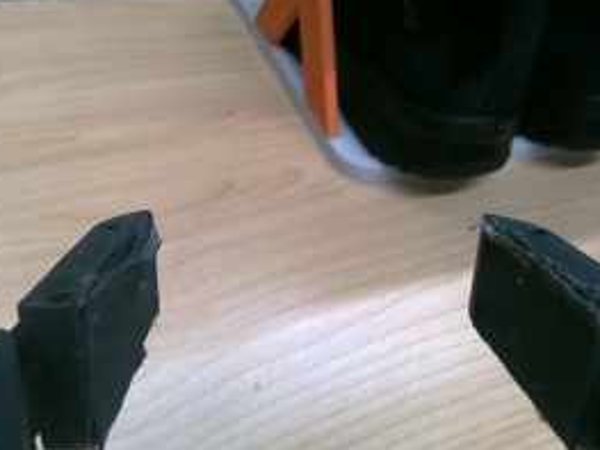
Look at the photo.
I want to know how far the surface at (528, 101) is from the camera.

About 0.324 m

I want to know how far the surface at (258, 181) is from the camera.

About 0.283 m

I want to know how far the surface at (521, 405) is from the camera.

About 0.221 m

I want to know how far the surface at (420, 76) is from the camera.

About 0.265 m

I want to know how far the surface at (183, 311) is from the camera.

About 0.219 m

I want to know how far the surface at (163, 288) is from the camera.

About 0.225 m

